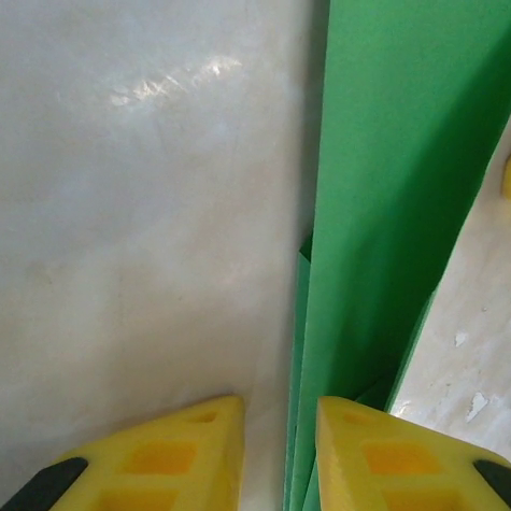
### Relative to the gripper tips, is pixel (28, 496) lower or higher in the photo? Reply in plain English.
In the photo, pixel (28, 496) appears lower than the gripper tips.

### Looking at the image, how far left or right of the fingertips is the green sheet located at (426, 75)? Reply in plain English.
Laterally, the green sheet located at (426, 75) lies away from the gripper tips by 3.3 cm right.

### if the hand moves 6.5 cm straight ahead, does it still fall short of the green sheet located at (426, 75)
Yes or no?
No.

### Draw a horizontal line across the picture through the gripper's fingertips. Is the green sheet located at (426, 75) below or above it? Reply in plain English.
In the picture, the green sheet located at (426, 75) is above the gripper's fingertips.

